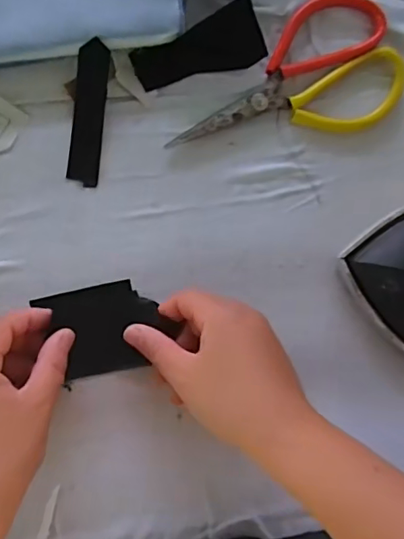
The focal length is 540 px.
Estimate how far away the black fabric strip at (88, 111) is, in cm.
36.2
